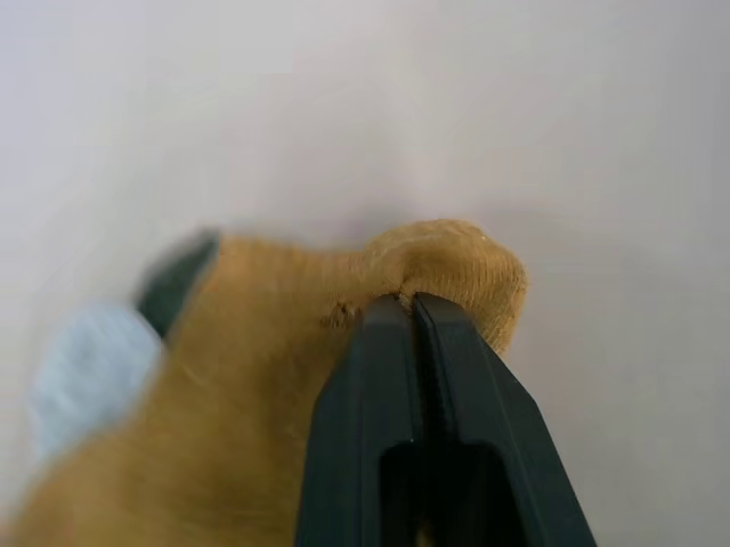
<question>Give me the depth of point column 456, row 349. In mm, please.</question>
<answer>70 mm.</answer>
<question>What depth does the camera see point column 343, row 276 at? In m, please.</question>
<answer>0.106 m.</answer>
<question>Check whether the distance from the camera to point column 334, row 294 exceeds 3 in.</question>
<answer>Yes.</answer>
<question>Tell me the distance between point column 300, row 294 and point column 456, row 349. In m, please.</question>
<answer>0.049 m.</answer>
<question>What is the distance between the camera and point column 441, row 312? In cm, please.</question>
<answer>8.0 cm.</answer>
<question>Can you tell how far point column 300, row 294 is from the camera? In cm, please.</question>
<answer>10.8 cm.</answer>
